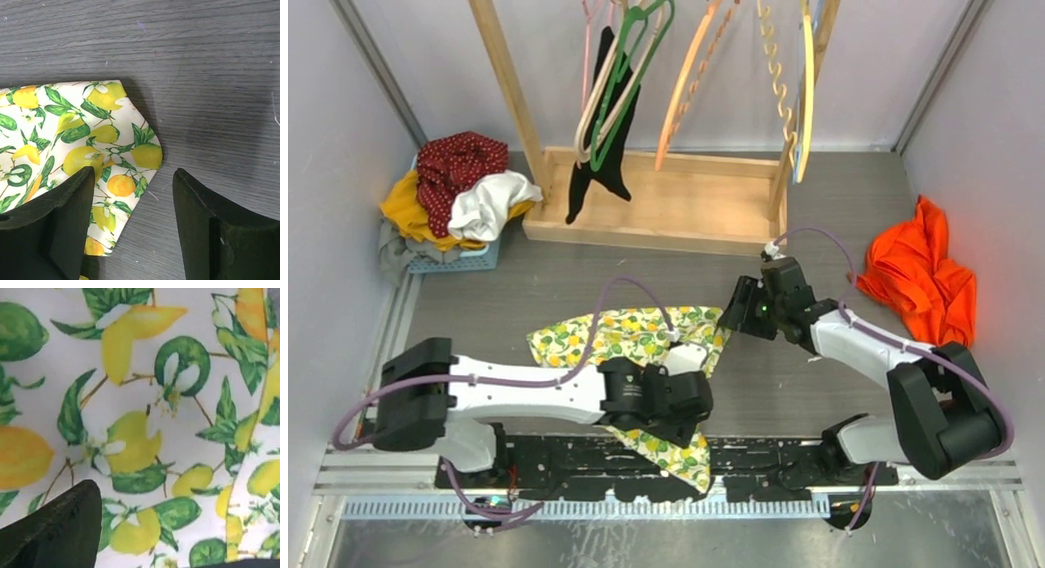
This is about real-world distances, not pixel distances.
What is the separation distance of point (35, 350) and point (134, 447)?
4.3 cm

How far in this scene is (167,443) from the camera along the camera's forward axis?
153 millimetres

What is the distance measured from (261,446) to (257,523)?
0.158ft

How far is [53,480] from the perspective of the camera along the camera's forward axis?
148 millimetres

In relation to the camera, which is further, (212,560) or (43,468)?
(212,560)

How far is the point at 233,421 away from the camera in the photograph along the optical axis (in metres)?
0.15

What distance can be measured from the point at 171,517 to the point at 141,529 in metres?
0.01

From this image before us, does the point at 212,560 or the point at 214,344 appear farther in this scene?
the point at 212,560

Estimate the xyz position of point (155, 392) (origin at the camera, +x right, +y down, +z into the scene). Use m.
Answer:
(0.006, -0.011, 0.145)

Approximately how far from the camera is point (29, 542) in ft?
0.30

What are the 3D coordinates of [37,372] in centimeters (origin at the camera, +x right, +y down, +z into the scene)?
(-2.9, -1.6, 13.5)

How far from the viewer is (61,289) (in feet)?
0.42

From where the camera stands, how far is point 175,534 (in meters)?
0.19

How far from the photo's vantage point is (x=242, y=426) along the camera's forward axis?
0.16 meters

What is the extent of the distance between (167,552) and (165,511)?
0.079 feet

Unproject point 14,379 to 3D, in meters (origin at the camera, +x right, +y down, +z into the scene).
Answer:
(-0.035, -0.014, 0.133)

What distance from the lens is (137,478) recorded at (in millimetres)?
160

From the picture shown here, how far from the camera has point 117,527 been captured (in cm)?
17.8

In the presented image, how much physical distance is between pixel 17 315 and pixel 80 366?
2.2 cm
